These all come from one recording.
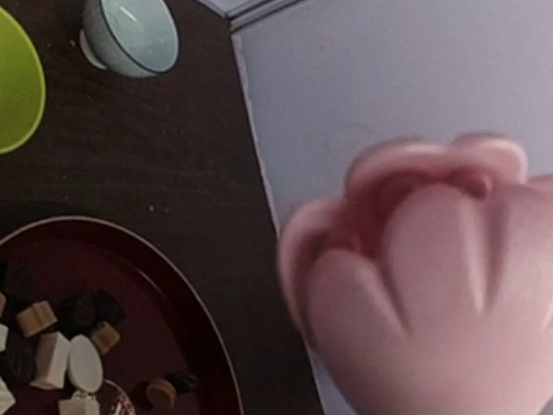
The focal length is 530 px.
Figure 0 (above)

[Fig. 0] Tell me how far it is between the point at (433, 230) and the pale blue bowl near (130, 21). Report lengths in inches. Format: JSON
{"answer_in": 19.5}

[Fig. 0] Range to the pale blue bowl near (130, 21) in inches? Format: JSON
{"answer_in": 19.2}

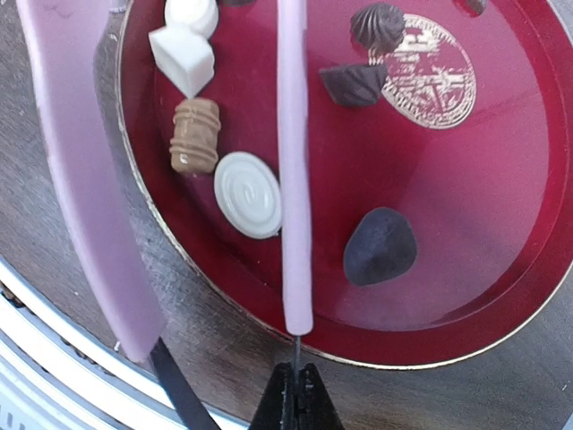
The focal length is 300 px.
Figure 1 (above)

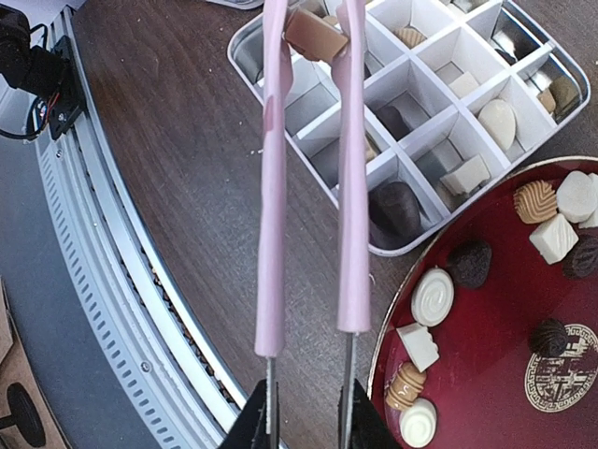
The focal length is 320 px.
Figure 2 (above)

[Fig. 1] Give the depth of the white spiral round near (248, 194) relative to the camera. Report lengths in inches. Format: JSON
{"answer_in": 4.6}

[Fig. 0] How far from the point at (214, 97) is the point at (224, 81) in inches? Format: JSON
{"answer_in": 1.8}

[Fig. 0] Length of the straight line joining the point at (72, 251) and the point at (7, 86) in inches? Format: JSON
{"answer_in": 5.2}

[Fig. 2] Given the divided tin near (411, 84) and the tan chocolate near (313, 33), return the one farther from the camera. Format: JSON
{"answer": "divided tin"}

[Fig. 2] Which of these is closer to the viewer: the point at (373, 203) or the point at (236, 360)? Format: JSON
{"answer": "point at (373, 203)"}

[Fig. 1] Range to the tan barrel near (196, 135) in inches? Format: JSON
{"answer_in": 4.5}

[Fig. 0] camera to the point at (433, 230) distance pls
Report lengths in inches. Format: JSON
{"answer_in": 2.4}

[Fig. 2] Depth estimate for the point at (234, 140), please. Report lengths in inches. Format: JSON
{"answer_in": 9.7}

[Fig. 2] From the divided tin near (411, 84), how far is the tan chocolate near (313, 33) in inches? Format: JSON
{"answer_in": 4.7}

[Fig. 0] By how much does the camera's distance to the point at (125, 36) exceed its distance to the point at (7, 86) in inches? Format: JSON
{"answer_in": 6.0}

